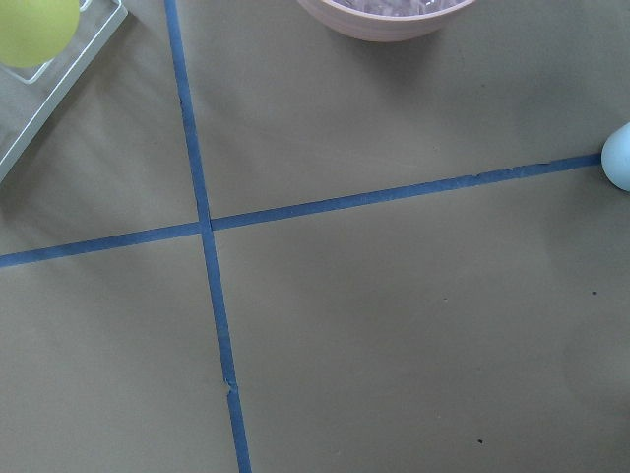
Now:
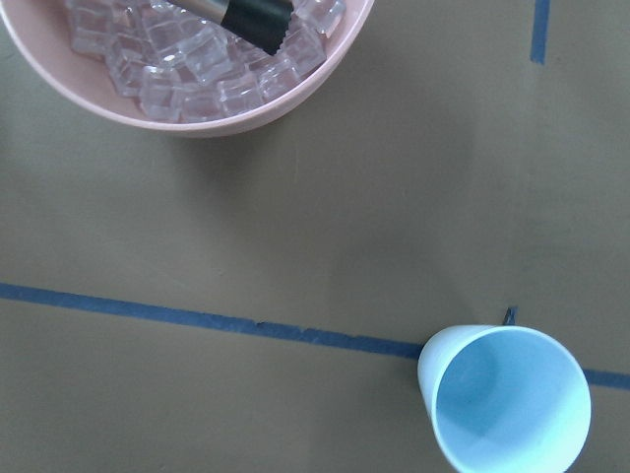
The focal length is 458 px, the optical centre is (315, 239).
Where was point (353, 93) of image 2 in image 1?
out of view
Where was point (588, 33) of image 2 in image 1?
out of view
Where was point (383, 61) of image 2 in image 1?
out of view
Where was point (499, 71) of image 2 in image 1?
out of view
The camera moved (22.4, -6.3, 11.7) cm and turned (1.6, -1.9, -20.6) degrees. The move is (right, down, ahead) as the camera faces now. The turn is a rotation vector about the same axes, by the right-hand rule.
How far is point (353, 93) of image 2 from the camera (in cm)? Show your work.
Same point in image 1: out of view, so can't triangulate
Depth by eye ≈ 30.8 cm
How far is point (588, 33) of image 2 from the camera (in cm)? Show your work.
Same point in image 1: out of view, so can't triangulate
Depth by eye ≈ 31.7 cm
